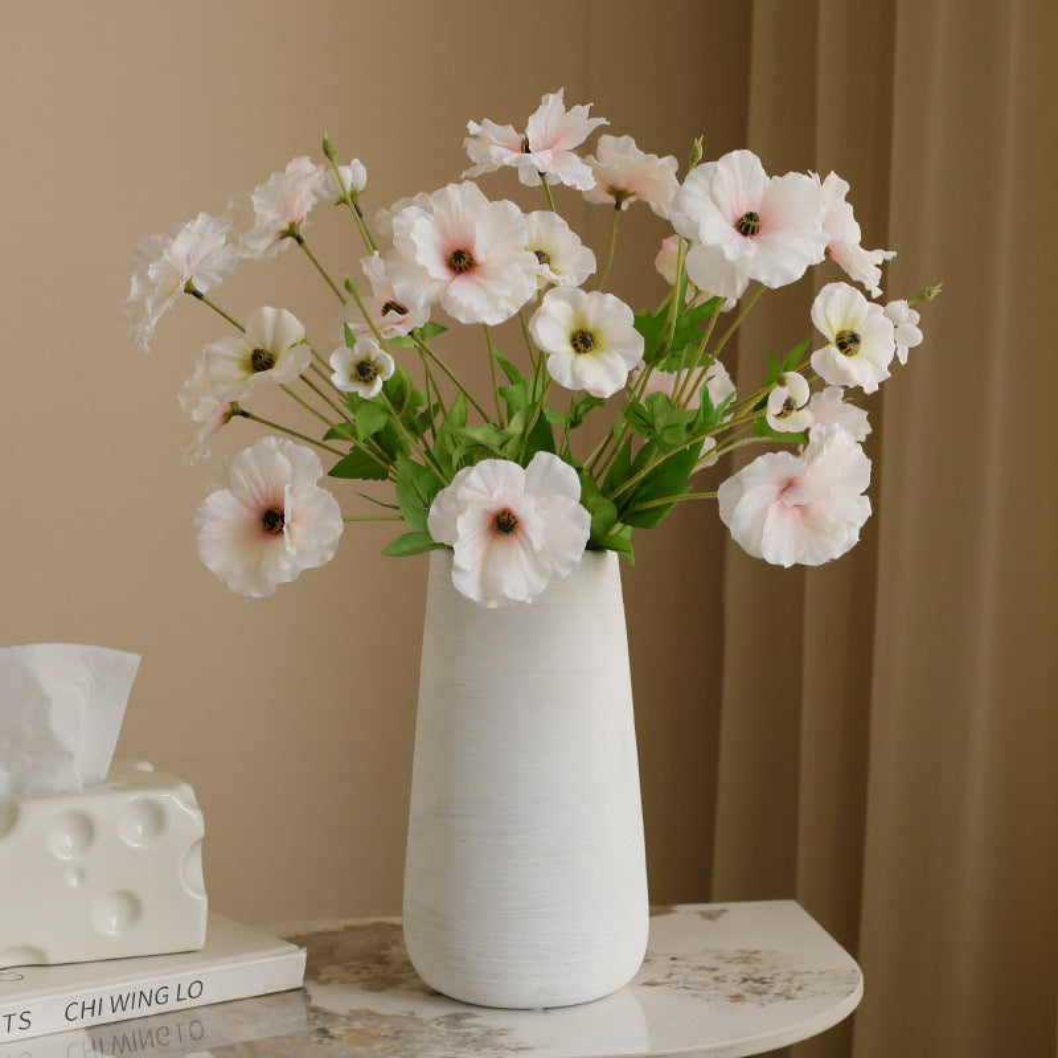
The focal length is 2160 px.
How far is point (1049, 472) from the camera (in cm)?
155.3
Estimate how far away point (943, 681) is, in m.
1.622
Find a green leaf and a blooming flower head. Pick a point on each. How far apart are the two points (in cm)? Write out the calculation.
Green leaf: pixel (659, 488), depth ≈ 121.1 cm
Blooming flower head: pixel (511, 528), depth ≈ 110.7 cm
Difference across the image ≈ 8.5 cm
Depth difference = 121.1 - 110.7 = 10.4 cm
Distance = sqrt(difference across the image^2 + depth difference^2) = sqrt(8.5^2 + 10.4^2) = 13.4 cm
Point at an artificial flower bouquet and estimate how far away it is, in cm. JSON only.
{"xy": [554, 368], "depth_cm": 111.5}
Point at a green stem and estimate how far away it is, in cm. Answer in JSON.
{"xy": [611, 246], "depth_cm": 126.6}
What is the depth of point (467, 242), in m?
1.115
